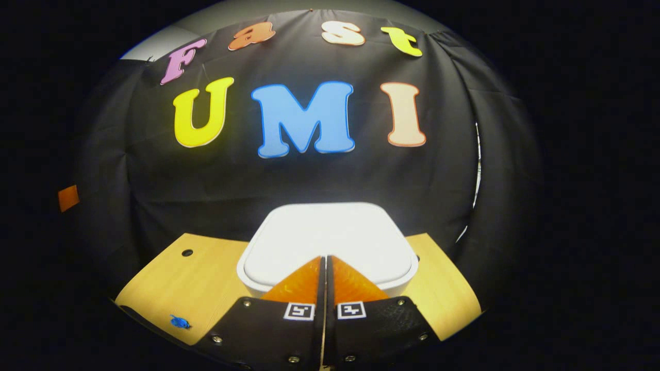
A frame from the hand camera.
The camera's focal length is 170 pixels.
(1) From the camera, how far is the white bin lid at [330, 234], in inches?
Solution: 8.4 in
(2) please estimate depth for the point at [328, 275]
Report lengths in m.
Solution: 0.109 m
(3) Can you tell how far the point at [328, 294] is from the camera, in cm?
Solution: 8.3 cm
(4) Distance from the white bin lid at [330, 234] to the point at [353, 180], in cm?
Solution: 39.0 cm
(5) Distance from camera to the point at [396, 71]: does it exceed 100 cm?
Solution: no
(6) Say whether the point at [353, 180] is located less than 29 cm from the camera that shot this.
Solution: no
